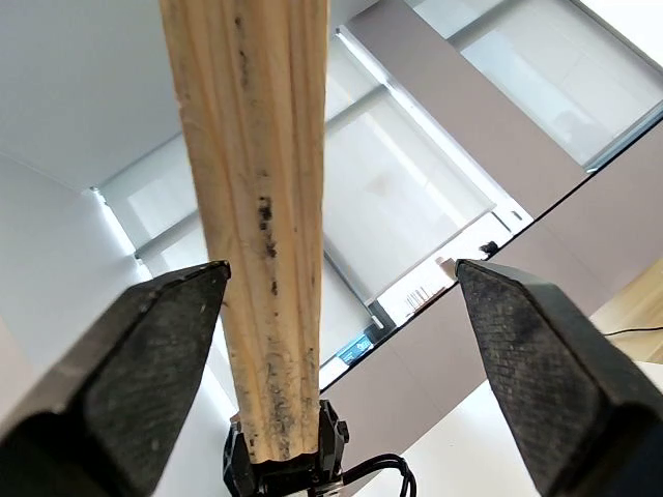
Give the depth of the surface at (197,124) relative to the camera. In m, please.
Answer: 0.089
Is it the surface at (558,300) or the wooden bar near (255,207) that's closer to the camera?
Answer: surface at (558,300)
how about the surface at (290,120), is it farther than 0.06 m from the camera
Answer: yes
Work out how far the surface at (210,329) is from the camera's viewpoint. In m, please.
Answer: 0.090
In terms of distance from the camera, by what margin does the surface at (282,237) exceed the surface at (540,432)? In m, please.
Answer: 0.041
